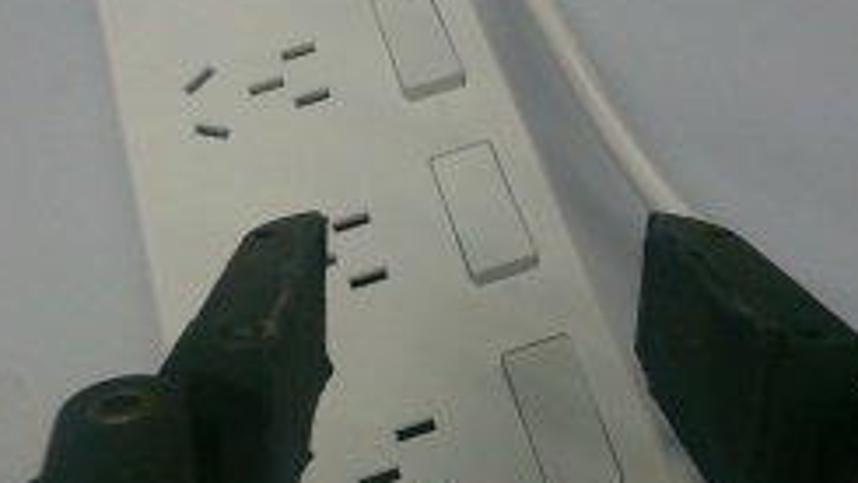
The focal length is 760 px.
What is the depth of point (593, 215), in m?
0.18
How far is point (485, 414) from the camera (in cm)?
14.2
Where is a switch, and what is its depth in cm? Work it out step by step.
Pixel: (418, 43)
Opposite edges: (389, 51), (445, 32)
Apparent span = √((445 − 389)² + (51 − 32)²) = 59 px
Actual span ≈ 1.4 cm
Distance = focal length × actual span / apparent span = 760 × 1.4 / 59 = 18.0 cm
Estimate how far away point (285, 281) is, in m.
0.08
